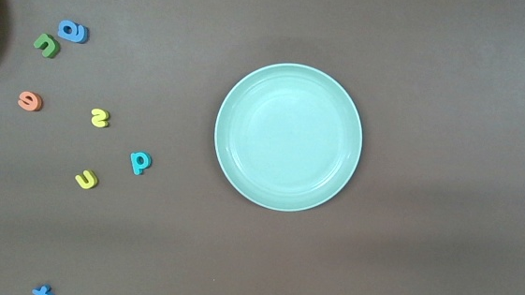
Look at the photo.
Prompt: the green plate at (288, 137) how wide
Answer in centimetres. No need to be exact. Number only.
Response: 20

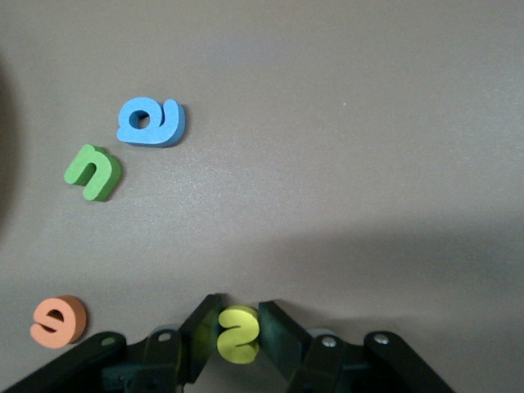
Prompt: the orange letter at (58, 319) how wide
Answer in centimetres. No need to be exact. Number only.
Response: 3

